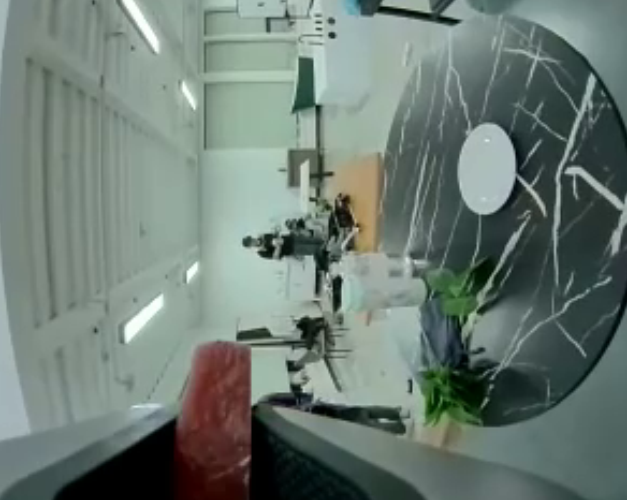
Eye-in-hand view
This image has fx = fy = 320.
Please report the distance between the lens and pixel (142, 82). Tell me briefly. Looking through the camera, pixel (142, 82) is about 3.6 m away.
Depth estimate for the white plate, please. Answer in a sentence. The distance from the camera to the white plate comes out to 0.6 m.
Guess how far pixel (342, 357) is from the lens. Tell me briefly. The z-distance from the camera to pixel (342, 357) is 5.2 m.
